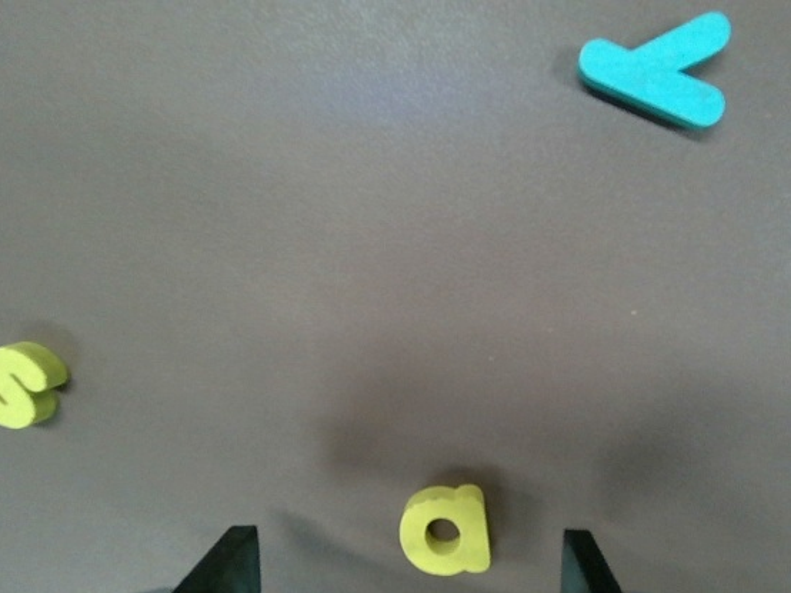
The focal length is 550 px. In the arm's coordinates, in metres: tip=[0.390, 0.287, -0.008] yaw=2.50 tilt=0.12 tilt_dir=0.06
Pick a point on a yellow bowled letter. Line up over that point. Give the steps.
Yellow bowled letter: pixel (447, 529)
Going straight down, the gripper lands at: (415, 546)
Error right in the image ≈ 0.010 m
Error up in the image ≈ 0.006 m
Image right, in the arm's axes = (cos(yaw), sin(yaw)) = (cos(2.50), sin(2.50)) = (-0.801, 0.598)
Image up, in the arm's axes = (-sin(yaw), cos(yaw)) = (-0.598, -0.801)
Move = error right × image right + error up × image up = 0.010 × (-0.801, 0.598) + 0.006 × (-0.598, -0.801) = (-0.012, 0.001) m
Goal = tip + move = (0.390, 0.287) + (-0.012, 0.001) = (0.378, 0.288) m
Distance to move = √((-0.012)² + 0.001²) = 0.012 m
Already lined up (within 0.02 m)? 0.012 < 0.02, so yes
